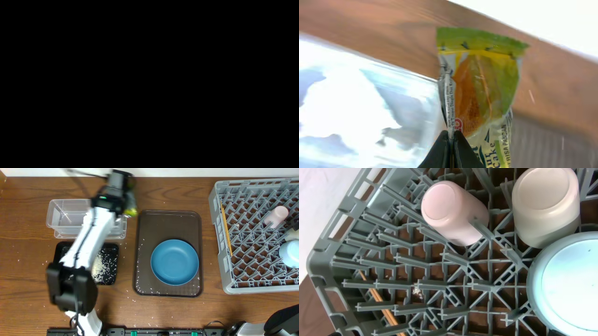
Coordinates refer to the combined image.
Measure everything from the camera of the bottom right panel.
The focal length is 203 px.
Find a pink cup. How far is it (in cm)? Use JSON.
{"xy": [452, 210], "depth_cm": 23.6}
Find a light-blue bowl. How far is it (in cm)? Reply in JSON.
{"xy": [589, 285], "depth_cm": 17.6}
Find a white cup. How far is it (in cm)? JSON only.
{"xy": [547, 204], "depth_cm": 18.8}
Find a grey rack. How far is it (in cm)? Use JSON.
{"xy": [349, 257], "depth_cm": 44.2}
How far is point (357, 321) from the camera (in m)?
0.36
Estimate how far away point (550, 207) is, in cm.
18.7
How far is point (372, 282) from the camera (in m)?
0.40
